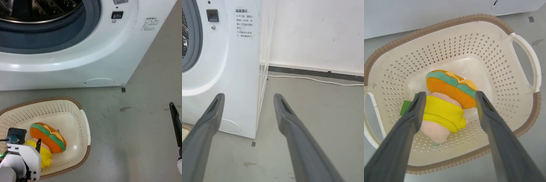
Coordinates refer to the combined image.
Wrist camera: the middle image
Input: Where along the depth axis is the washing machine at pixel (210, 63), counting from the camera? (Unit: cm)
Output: 29.6
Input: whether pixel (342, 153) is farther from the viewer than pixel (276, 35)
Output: No
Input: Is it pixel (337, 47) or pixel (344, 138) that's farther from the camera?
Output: pixel (337, 47)
